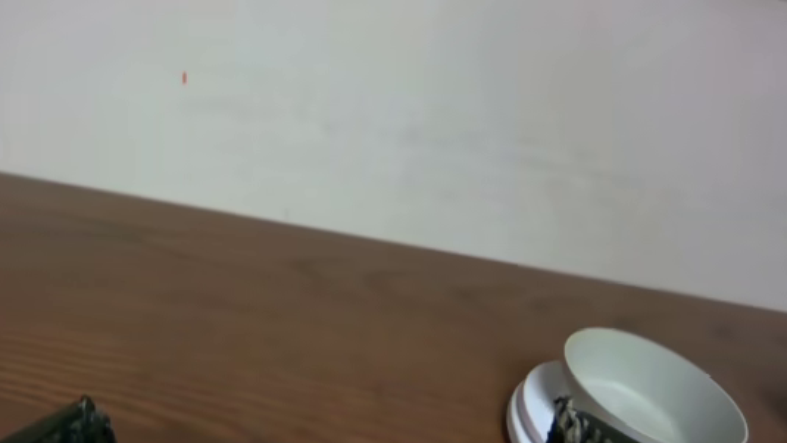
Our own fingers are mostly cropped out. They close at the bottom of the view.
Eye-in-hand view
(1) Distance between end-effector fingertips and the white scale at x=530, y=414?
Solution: 309mm
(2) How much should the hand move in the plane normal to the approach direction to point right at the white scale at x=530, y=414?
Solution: right: 147mm; down: 184mm
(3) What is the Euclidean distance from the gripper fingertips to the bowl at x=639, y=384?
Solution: 382mm
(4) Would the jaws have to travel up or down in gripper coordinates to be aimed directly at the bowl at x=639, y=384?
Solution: down
